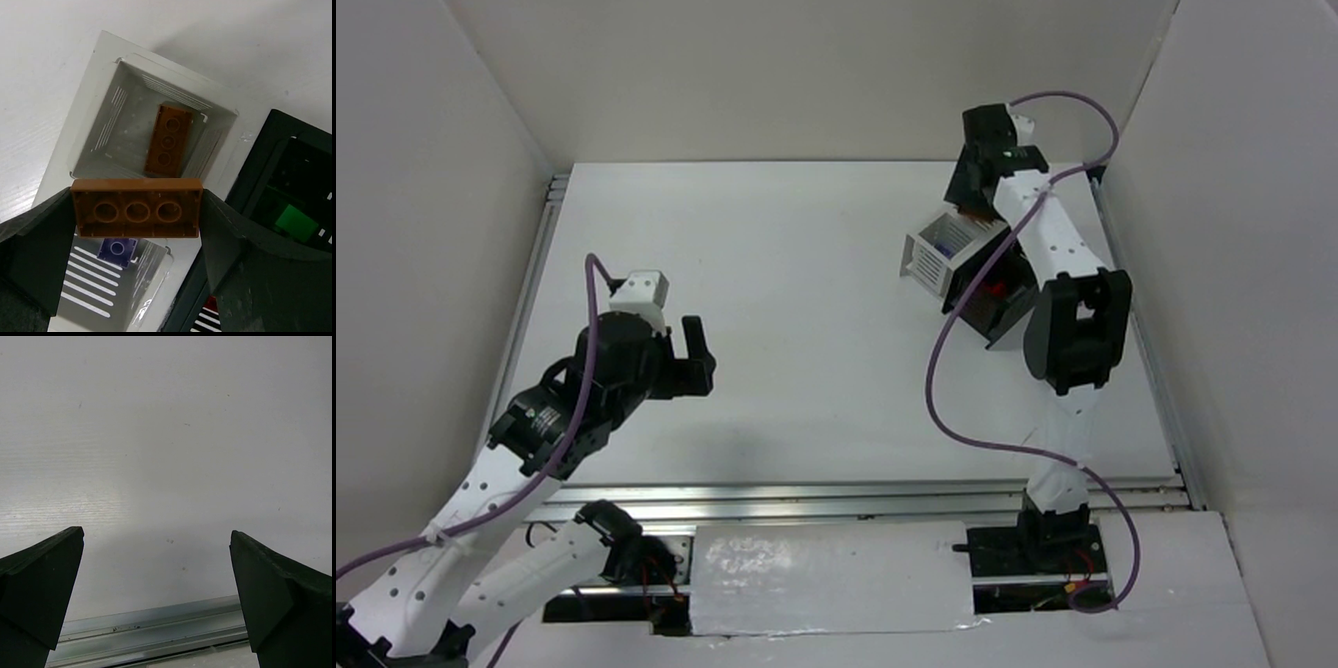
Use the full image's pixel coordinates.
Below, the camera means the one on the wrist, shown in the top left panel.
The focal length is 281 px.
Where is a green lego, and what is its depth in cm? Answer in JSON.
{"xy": [293, 222], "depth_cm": 21.6}
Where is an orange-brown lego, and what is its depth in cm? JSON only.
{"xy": [136, 207], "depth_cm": 13.8}
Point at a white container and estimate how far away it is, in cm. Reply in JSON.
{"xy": [92, 83], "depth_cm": 16.0}
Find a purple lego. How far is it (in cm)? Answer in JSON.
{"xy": [118, 249], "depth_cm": 26.5}
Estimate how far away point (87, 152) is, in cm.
18.4
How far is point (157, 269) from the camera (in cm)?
17.6
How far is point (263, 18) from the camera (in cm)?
27.1
